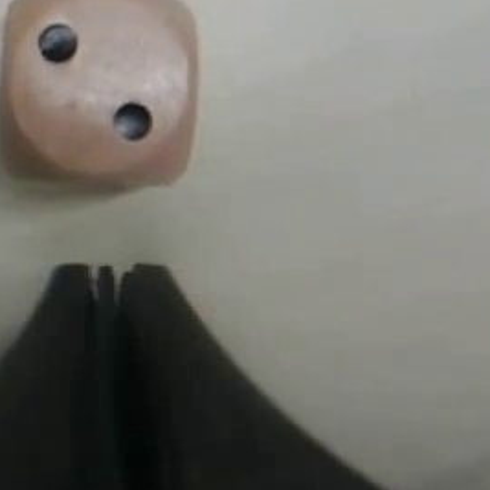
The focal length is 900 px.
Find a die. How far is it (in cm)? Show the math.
Position in the image: (98, 105)
Opposite edges: (2, 84), (197, 84)
Size in pixels = 197 - 2 = 195 px
Actual size: about 2.9 cm
Distance = focal length * actual size / size in pixels = 900 * 2.9 / 195 = 13.4 cm
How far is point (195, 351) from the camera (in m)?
0.092
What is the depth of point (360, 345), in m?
0.165
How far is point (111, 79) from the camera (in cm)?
13.2
